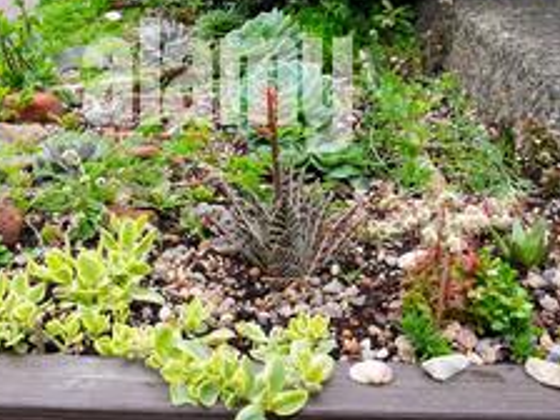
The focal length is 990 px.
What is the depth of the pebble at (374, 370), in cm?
214.8
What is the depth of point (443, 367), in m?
2.169
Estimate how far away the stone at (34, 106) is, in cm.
419.1
